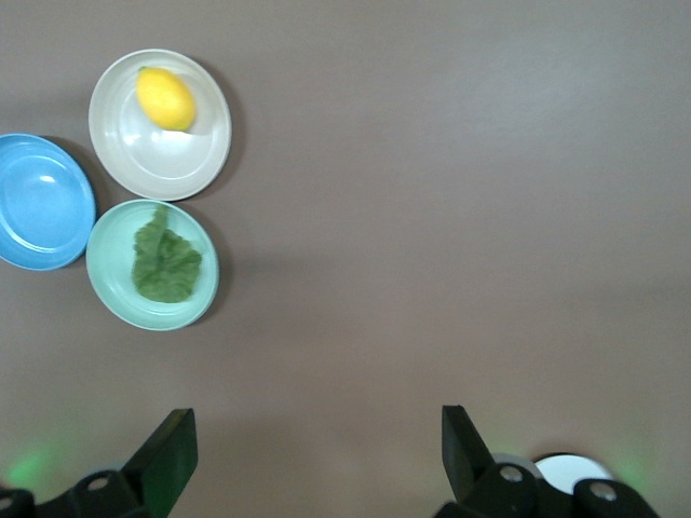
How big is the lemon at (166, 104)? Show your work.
Actual size ≈ 7.4 cm
Opposite edges: (166, 69), (166, 130)
Apparent size = 130 − 69 = 61 px
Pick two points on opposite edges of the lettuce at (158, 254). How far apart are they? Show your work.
Actual size ≈ 9.9 cm
Opposite edges: (135, 252), (201, 258)
Apparent size = √((201 − 135)² + (258 − 252)²) = 66 px
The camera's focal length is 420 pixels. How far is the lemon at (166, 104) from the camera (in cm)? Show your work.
Distance = focal length × actual size / apparent size = 420 × 7.4 / 61 = 51.0 cm
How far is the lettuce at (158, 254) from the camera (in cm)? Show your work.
Distance = focal length × actual size / apparent size = 420 × 9.9 / 66 = 63.0 cm
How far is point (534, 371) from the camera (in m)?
0.62
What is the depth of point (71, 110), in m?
0.59
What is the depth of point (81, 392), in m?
0.69
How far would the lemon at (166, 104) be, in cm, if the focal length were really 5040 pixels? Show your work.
Distance = focal length × actual size / apparent size = 5040 × 7.4 / 61 = 611.4 cm
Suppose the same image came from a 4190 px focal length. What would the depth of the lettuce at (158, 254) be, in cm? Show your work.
Distance = focal length × actual size / apparent size = 4190 × 9.9 / 66 = 628.5 cm
